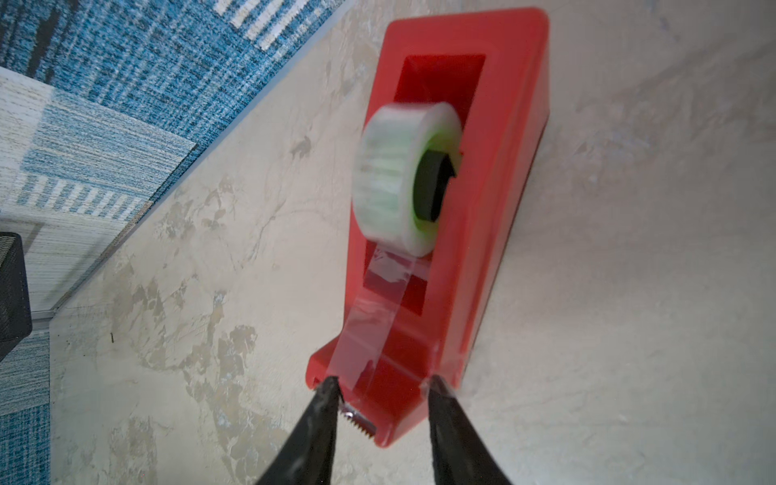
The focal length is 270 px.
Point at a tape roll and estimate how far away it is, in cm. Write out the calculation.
Location: (405, 130)
Edges: (356, 157), (436, 181)
Span in pixels = √((436 − 356)² + (181 − 157)²) = 84 px
Physical span ≈ 2.8 cm
Distance from the camera = focal length × physical span / span in pixels = 270 × 2.8 / 84 = 9.0 cm
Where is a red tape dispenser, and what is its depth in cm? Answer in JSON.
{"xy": [429, 199], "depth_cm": 9.0}
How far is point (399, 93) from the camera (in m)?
0.105
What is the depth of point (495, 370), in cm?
14.1
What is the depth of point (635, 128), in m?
0.120
